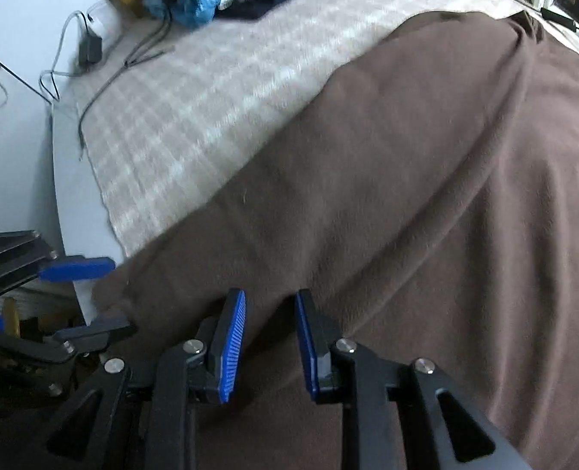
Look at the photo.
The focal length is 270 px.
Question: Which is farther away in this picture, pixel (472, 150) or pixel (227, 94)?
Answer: Out of pixel (472, 150) and pixel (227, 94), the one further from the camera is pixel (227, 94).

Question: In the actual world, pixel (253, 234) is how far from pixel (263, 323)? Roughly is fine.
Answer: The distance separating pixel (253, 234) and pixel (263, 323) is roughly 45 millimetres.

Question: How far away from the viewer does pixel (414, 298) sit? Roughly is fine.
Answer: The distance from the camera to pixel (414, 298) comes out to 109 millimetres.

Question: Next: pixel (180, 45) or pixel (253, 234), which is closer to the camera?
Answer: Of pixel (180, 45) and pixel (253, 234), the lower depth value goes to pixel (253, 234).

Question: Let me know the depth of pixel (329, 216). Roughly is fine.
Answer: From where the picture was taken, pixel (329, 216) is about 127 millimetres away.

